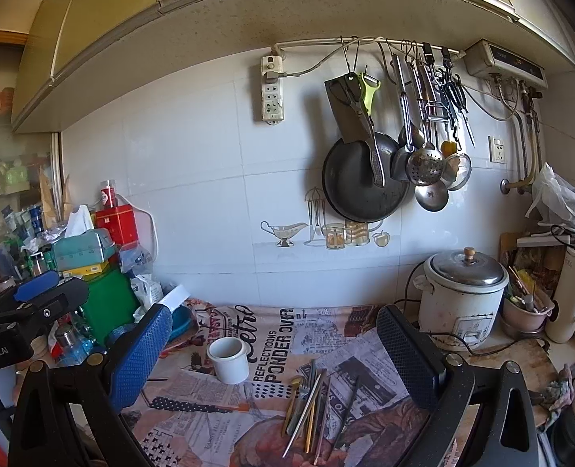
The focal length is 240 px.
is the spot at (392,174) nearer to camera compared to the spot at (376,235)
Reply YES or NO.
YES
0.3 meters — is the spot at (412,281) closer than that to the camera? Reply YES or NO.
NO
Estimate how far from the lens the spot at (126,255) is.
approximately 0.612 meters
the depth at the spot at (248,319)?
approximately 0.760 meters
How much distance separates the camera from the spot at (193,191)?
approximately 0.698 meters
